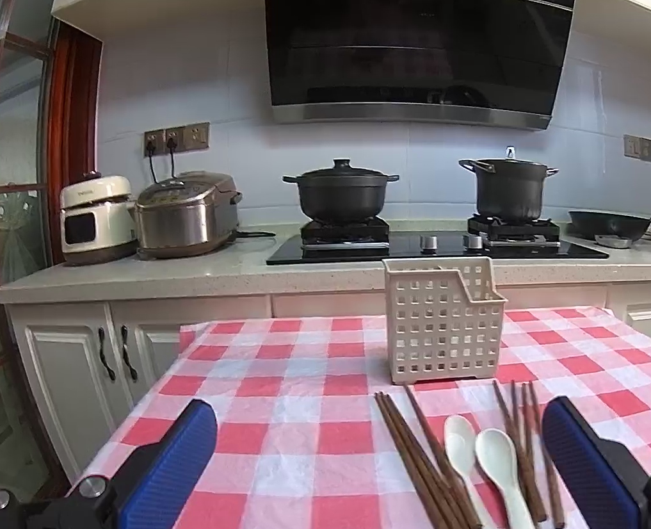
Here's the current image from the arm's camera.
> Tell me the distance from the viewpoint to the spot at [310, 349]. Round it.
24 in
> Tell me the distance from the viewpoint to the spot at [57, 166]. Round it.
47 in
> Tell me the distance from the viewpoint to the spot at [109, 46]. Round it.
48 in
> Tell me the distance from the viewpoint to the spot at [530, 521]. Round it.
8 in
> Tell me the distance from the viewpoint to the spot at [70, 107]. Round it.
48 in
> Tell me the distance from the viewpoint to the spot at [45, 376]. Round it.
33 in
